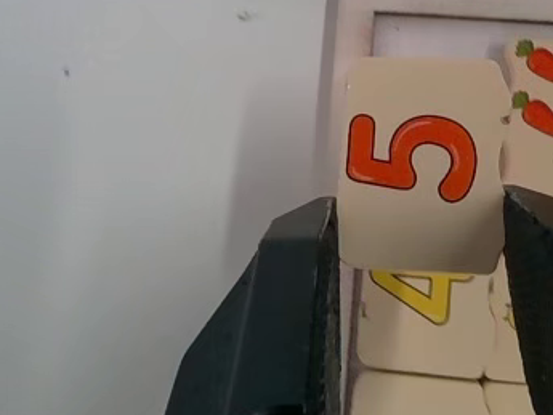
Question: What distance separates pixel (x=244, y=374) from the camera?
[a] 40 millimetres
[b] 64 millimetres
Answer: b

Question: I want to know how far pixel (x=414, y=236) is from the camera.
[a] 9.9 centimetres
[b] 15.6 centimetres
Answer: a

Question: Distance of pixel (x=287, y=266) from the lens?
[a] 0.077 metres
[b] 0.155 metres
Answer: a

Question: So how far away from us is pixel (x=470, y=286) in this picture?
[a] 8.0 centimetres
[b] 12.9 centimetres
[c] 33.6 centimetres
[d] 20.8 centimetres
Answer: b

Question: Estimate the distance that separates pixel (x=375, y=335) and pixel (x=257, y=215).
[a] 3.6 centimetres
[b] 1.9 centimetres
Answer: a

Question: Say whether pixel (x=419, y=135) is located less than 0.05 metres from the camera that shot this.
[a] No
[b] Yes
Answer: a

